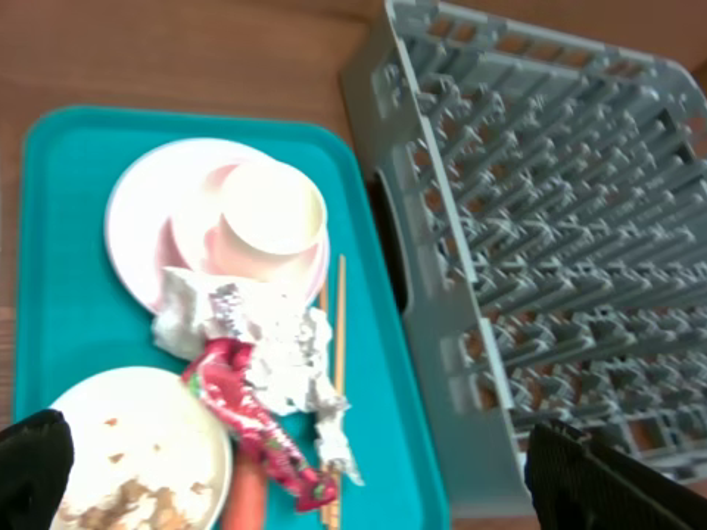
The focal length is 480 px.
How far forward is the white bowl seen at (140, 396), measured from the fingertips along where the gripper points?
18.4 cm
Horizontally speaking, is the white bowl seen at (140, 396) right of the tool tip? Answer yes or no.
no
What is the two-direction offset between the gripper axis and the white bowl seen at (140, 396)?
10.9 cm to the left, 15.3 cm down
